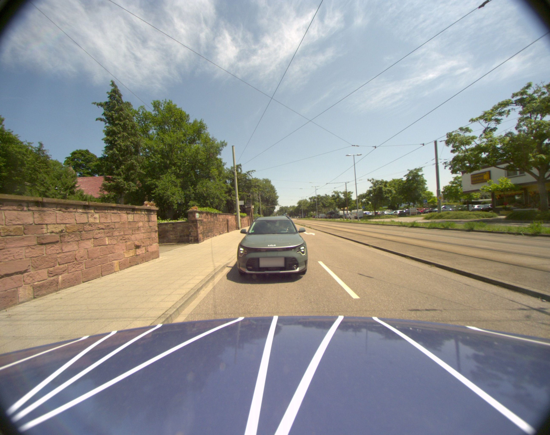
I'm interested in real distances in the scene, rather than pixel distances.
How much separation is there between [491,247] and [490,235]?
393 cm

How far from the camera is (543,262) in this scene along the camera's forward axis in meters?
5.28

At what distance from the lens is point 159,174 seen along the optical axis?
2505 cm

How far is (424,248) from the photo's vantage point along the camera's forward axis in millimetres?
8120

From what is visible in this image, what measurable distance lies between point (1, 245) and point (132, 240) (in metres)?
2.97

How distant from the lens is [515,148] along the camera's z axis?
16462 mm

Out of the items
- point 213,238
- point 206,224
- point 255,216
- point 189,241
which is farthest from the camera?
point 255,216

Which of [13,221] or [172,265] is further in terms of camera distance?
[172,265]

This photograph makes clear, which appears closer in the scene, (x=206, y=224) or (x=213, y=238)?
(x=206, y=224)

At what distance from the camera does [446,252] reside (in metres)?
7.20

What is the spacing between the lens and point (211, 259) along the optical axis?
7.84m

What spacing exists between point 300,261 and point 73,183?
1063 inches

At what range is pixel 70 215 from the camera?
4404 millimetres

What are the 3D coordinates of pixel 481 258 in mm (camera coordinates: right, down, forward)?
(6471, 1235, 6098)

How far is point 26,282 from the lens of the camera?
3.56 metres

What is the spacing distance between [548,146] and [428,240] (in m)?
17.5

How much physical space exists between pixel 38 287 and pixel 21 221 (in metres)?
1.27

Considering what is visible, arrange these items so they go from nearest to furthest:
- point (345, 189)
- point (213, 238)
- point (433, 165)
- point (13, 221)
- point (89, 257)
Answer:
point (13, 221)
point (89, 257)
point (213, 238)
point (433, 165)
point (345, 189)

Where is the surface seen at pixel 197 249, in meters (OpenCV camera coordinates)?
(-4.41, 1.64, 10.80)

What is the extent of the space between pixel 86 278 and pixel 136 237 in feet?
6.51

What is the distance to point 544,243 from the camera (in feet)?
25.2

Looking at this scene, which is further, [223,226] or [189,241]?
[223,226]

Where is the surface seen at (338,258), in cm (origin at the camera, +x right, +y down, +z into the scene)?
(240, 150, 745)
